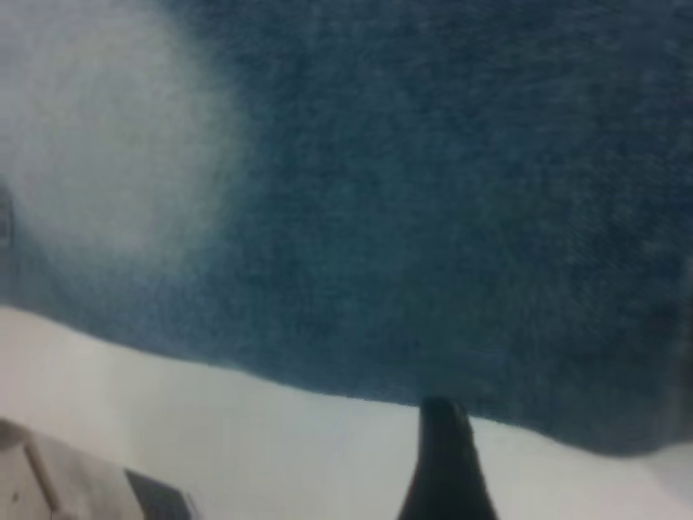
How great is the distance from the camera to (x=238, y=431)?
0.755ft

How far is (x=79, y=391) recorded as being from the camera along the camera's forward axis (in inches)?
11.98

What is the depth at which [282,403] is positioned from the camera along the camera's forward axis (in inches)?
8.22

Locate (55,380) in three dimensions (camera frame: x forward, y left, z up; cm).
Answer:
(31.6, 13.6, -5.5)

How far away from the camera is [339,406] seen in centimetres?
19.2

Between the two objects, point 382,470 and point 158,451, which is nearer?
point 382,470

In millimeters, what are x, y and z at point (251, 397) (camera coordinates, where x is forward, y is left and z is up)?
(218, 29, -43)

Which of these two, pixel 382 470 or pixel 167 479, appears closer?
pixel 382 470

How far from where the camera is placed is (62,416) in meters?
0.329

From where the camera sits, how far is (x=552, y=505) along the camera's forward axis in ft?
0.520

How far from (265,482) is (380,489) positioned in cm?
5.4

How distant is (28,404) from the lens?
1.158ft

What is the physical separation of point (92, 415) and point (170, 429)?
0.064m

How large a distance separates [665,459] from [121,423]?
0.224m

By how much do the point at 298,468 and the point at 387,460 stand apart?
0.133 ft

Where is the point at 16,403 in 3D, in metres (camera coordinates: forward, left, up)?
(0.363, 0.177, -0.075)

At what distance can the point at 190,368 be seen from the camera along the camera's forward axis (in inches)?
9.26

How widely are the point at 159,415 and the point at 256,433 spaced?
0.058 metres

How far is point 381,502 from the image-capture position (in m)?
0.196
